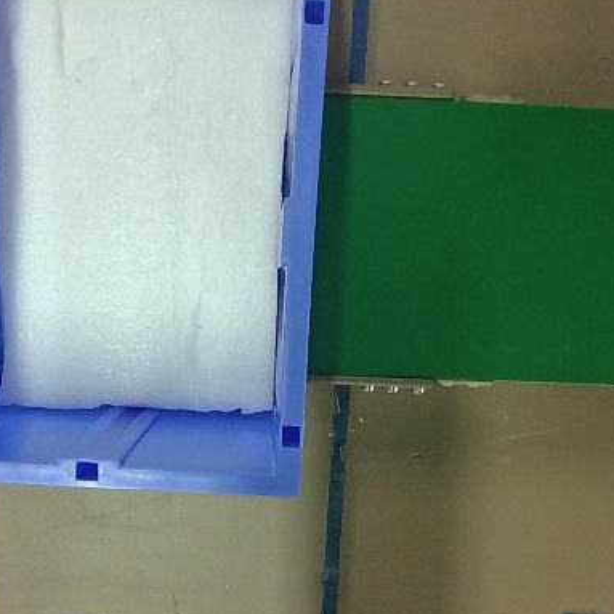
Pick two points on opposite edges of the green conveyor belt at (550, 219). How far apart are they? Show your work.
Physical size ≈ 14.6 cm
Opposite edges: (543, 381), (555, 108)
Size in the image = √((555 - 543)² + (381 - 108)²) = 273 px
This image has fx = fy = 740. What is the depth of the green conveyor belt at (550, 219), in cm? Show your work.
Distance = focal length × physical size / size in the image = 740 × 14.6 / 273 = 39.6 cm
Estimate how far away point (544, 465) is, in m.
0.49
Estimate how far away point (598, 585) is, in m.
0.50
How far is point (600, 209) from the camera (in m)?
0.40
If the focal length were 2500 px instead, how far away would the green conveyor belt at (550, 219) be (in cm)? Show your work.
Distance = focal length × physical size / size in the image = 2500 × 14.6 / 273 = 133.7 cm
